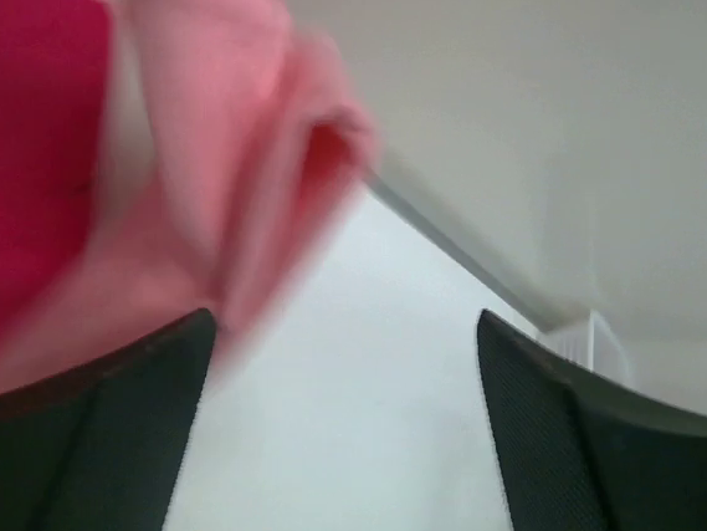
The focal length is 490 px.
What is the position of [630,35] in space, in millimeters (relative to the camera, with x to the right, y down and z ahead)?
(185, -154, 319)

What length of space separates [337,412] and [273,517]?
104 mm

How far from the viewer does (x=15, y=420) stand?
68 millimetres

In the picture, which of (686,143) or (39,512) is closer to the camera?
(39,512)

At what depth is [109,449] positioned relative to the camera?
9.1cm

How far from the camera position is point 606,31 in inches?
12.63

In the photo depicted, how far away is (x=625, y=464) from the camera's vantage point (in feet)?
0.214

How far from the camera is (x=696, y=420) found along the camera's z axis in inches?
2.78

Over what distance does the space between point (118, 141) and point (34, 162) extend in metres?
0.053

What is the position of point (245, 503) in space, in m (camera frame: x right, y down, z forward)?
(-0.081, 0.178, 0.366)

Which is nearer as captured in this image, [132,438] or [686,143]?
[132,438]

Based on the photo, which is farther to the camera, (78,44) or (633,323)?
(633,323)

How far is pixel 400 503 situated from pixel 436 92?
41.0 centimetres

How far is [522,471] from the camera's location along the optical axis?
10.7cm

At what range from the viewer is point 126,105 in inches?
12.03

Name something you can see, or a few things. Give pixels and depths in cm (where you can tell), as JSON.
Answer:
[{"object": "magenta shirt", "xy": [26, 122], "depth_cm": 25.6}, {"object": "blurred pink shirt", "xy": [231, 172]}]

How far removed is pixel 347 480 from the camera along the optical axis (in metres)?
0.451

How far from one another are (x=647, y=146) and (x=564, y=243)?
8.31 inches
